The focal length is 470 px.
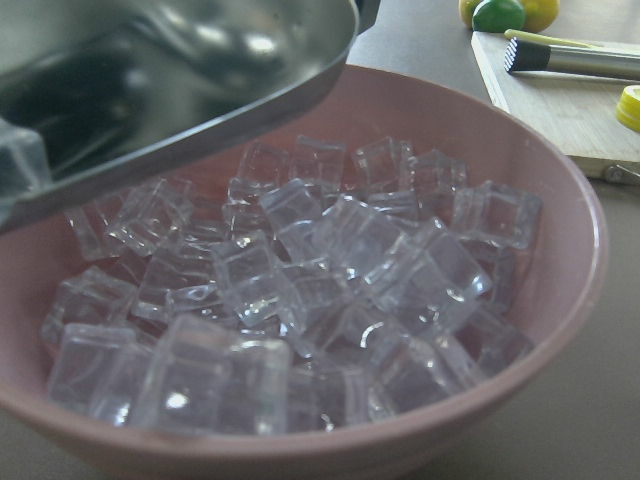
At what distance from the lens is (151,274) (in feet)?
0.574

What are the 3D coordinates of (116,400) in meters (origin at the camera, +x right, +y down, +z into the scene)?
(-0.047, 0.037, 0.108)

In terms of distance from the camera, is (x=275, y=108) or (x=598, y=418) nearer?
(x=275, y=108)

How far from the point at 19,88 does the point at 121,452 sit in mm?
146

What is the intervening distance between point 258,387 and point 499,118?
150mm

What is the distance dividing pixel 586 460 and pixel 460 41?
1.801ft

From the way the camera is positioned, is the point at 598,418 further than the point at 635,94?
No

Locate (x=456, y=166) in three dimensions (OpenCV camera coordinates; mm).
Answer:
(59, -33, 203)

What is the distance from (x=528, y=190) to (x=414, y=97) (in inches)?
2.77

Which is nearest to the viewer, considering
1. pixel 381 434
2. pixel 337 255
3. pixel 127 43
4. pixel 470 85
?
pixel 381 434

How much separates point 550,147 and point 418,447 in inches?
4.98

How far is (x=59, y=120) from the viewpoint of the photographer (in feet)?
0.554

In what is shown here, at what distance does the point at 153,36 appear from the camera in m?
0.184

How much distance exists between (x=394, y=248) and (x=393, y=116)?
95 mm

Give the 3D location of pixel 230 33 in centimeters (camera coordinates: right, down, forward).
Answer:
(-3.6, -8.3, 18.5)

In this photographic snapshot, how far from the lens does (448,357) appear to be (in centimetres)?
12.0

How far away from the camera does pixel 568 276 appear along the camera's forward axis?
0.462 ft

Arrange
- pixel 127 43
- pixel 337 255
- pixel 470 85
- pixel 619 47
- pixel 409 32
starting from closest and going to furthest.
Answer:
1. pixel 337 255
2. pixel 127 43
3. pixel 470 85
4. pixel 619 47
5. pixel 409 32

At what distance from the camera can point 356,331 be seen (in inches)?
5.55

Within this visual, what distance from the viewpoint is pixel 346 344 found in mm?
141

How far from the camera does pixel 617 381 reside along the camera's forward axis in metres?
0.203

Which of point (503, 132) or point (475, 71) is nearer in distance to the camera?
point (503, 132)

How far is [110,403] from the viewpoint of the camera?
0.108 meters
